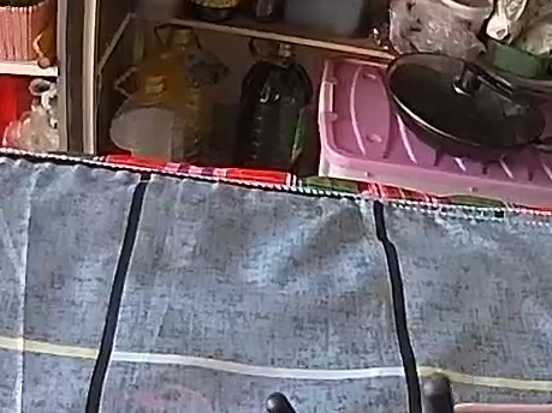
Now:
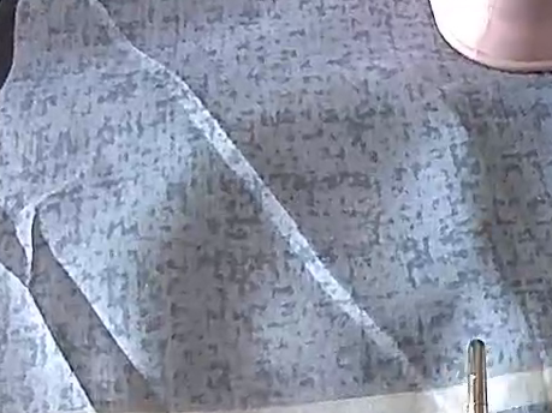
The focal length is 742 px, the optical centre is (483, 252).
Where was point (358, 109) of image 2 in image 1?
out of view
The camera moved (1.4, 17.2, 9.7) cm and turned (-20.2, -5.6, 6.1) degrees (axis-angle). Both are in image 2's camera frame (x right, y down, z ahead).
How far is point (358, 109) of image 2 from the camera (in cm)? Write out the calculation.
Match in image 1: out of view, so can't triangulate
Estimated depth ≈ 17.1 cm
